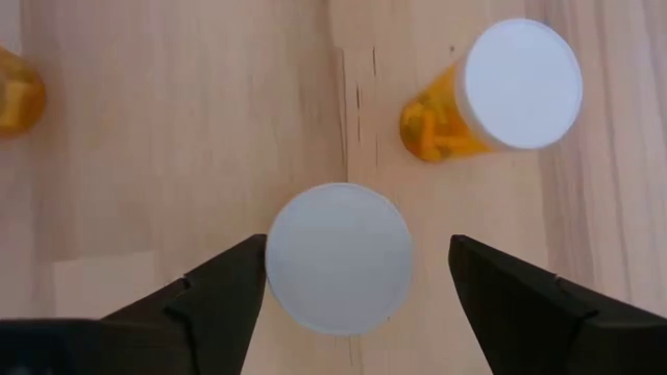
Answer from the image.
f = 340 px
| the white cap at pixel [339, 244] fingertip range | 1.5 centimeters |
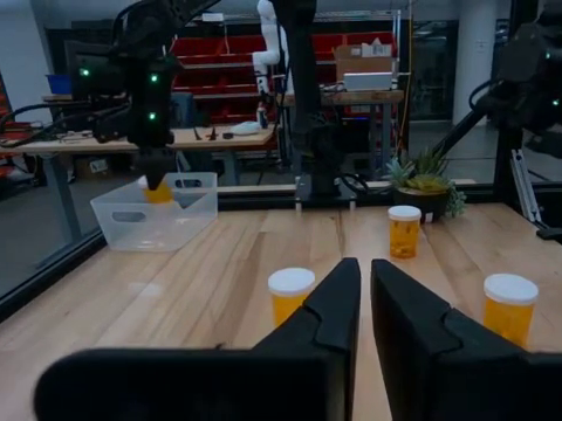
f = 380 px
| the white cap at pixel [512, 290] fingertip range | 27.6 centimeters |
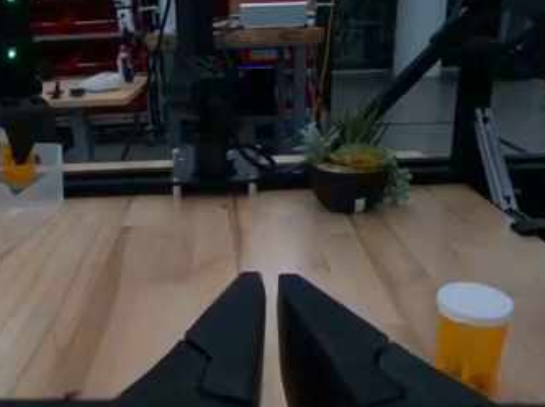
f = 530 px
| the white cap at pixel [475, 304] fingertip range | 27.4 centimeters |
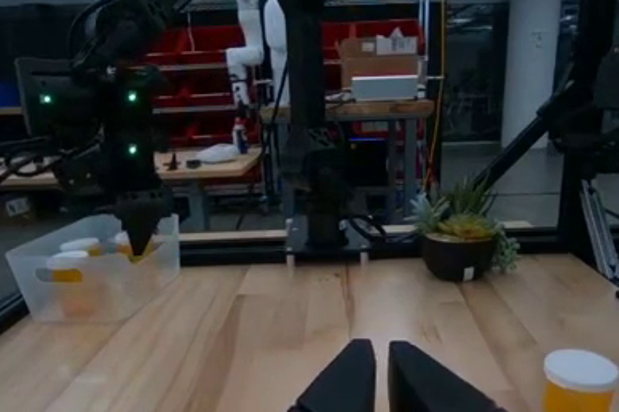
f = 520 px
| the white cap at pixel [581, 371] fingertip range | 27.4 centimeters |
